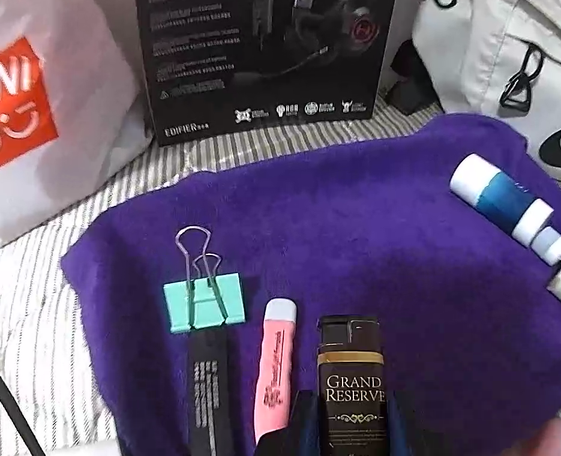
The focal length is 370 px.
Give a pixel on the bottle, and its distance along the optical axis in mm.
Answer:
[501, 201], 221 mm

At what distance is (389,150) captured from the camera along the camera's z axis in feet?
0.851

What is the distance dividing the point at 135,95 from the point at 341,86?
0.600 ft

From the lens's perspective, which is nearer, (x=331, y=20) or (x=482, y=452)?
(x=482, y=452)

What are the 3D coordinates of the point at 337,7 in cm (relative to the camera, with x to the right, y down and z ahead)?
(3.6, -18.7, 26.7)

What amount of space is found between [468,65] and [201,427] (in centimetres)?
33.7

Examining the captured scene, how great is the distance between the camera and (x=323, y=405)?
0.106 metres

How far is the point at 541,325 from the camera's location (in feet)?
0.590

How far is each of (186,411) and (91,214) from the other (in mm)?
194

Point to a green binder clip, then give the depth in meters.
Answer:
(202, 299), 0.188 meters

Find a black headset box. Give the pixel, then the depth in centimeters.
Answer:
(268, 11), 26.2 centimeters

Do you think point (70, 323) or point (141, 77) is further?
point (141, 77)

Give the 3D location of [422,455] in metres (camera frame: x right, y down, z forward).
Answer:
(0.033, 0.054, 0.071)

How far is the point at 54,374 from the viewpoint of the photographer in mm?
181

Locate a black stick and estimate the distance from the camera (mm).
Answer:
(209, 407), 151 mm

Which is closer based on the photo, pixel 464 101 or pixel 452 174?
pixel 452 174

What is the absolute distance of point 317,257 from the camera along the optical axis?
0.223 meters

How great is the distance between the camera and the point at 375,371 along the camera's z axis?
11.2 centimetres

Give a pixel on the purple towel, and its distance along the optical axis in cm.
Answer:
[387,251], 22.4 cm

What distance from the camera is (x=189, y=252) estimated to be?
0.225 m

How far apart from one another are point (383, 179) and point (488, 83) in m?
0.140

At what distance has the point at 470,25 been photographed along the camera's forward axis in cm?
26.7

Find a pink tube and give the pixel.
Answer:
[275,373]
